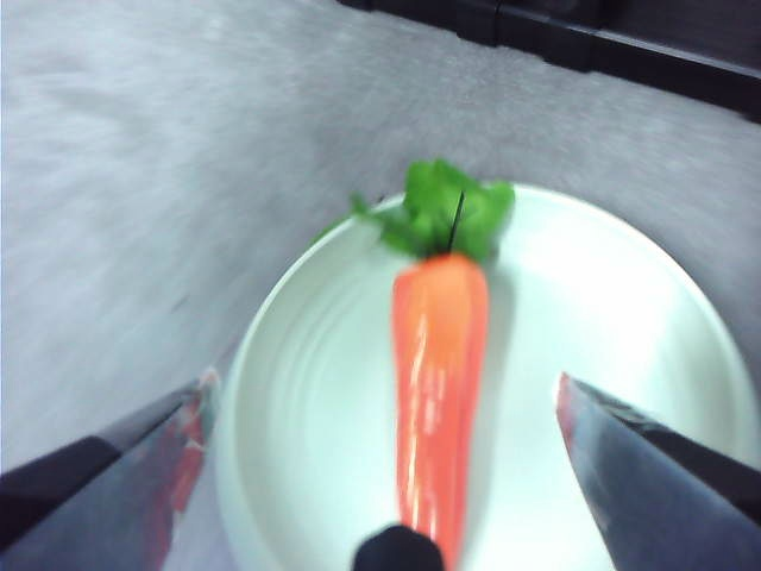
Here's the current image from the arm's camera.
Question: closest to fingertips? the plate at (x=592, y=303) / the carrot at (x=447, y=220)
Format: JSON
Answer: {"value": "carrot"}

